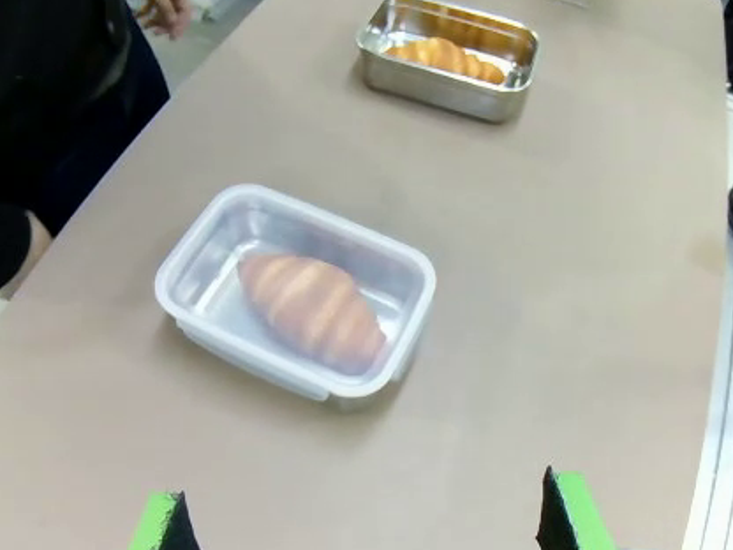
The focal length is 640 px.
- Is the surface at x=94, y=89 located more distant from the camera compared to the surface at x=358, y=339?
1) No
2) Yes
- 2)
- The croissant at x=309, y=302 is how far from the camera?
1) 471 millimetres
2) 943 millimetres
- 1)
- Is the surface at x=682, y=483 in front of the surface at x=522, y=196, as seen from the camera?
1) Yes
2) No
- 1)
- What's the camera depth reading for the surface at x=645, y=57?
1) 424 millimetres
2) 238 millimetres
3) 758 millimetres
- 3)
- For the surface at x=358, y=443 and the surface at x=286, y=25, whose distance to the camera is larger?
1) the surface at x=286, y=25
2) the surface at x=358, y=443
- 1)
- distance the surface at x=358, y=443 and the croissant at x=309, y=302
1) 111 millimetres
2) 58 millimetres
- 1)
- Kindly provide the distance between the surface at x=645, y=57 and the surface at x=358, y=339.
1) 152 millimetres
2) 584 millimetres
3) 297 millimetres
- 2)
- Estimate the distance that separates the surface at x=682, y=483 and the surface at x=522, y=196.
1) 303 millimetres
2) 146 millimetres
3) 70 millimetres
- 1)
